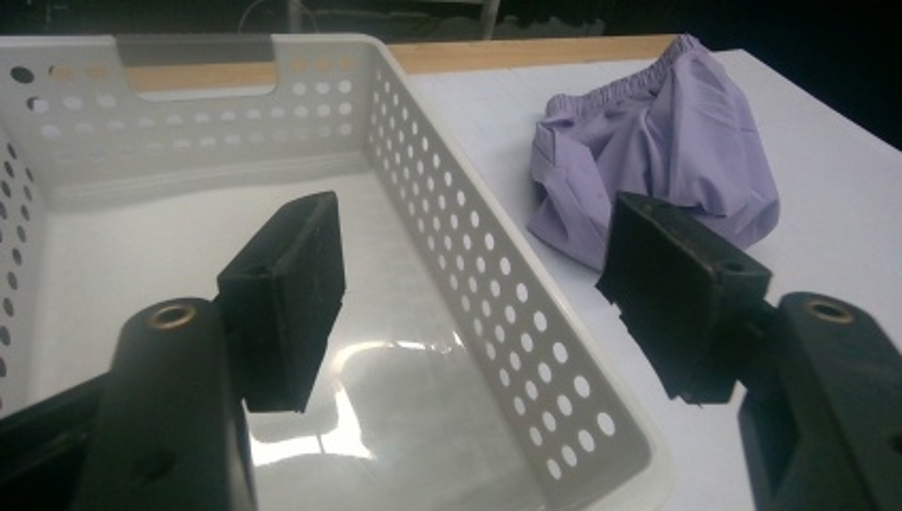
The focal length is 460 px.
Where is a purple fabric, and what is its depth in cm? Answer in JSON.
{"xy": [652, 137], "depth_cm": 29.1}
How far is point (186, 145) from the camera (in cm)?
28.5
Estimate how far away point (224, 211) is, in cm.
28.3
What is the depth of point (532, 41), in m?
0.591
